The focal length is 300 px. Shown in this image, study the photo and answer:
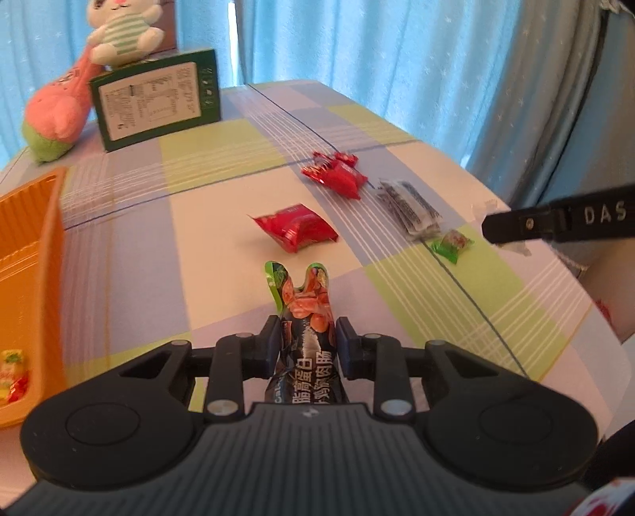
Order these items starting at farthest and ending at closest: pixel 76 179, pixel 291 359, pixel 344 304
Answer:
pixel 76 179 → pixel 344 304 → pixel 291 359

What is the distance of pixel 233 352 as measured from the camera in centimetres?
8.7

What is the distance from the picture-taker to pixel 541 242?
0.29 m

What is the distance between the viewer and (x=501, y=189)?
1.06 m

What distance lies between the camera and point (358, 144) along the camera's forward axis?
1.325ft

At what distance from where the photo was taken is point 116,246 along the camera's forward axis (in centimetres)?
24.7

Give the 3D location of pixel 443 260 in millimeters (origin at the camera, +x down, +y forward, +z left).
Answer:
(9, 261, -126)

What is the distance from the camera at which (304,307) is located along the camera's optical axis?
5.95 inches

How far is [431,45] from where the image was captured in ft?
2.19

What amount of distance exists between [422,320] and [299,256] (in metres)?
0.12

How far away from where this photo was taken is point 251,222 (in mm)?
280

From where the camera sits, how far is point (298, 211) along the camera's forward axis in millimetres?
249

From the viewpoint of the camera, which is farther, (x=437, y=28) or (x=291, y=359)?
(x=437, y=28)

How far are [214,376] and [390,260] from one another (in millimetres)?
211

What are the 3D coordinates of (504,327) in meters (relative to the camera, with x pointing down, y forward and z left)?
(0.066, 0.210, -0.167)

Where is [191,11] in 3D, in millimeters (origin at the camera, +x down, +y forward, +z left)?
(-547, 469, 270)

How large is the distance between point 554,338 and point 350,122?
0.43m

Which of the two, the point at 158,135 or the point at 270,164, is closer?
the point at 270,164

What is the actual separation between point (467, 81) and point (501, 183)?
0.53 m

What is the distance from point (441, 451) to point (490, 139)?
1.23 metres

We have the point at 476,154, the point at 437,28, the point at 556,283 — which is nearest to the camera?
the point at 556,283

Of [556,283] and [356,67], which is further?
[356,67]

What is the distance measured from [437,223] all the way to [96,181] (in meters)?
0.42
